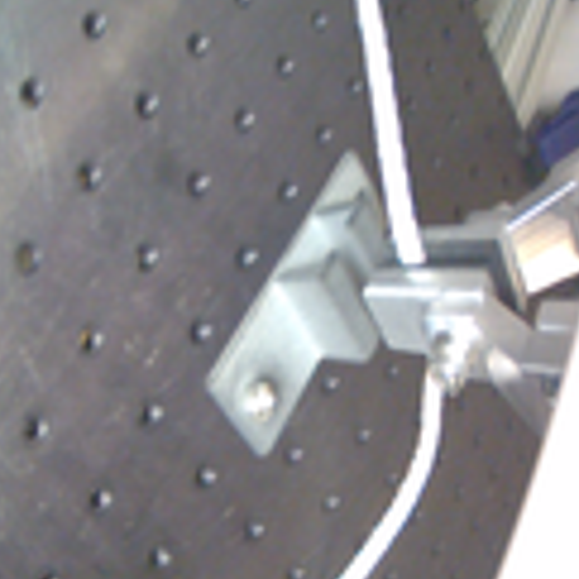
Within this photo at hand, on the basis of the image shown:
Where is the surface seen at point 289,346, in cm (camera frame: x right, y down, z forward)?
(0.0, 1.5, 17.1)

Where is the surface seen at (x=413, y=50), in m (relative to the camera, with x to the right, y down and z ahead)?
(0.058, -0.083, 0.219)

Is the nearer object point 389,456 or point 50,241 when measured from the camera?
point 50,241

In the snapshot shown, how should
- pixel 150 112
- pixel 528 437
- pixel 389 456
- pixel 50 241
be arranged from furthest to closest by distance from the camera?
pixel 528 437
pixel 389 456
pixel 150 112
pixel 50 241

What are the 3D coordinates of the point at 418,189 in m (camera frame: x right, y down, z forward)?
(0.058, -0.034, 0.218)

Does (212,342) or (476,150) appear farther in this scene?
(476,150)

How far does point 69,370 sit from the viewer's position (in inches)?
5.08

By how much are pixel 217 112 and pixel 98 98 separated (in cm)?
4.0

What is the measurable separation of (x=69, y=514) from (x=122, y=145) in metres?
0.08

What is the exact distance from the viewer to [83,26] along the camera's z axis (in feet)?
0.43

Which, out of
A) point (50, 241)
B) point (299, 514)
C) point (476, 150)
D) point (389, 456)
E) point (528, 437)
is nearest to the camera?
point (50, 241)

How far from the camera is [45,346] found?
12.5 centimetres

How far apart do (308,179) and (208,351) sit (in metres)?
0.06

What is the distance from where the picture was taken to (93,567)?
13.1 centimetres

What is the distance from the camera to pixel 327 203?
0.602 feet

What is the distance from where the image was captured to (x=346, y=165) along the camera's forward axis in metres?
0.19

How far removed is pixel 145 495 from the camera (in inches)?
5.58

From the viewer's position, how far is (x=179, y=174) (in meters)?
0.15

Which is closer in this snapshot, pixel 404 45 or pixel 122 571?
pixel 122 571

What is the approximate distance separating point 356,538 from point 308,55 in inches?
5.66

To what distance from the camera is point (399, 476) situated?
20.9cm

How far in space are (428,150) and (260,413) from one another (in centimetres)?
12.5
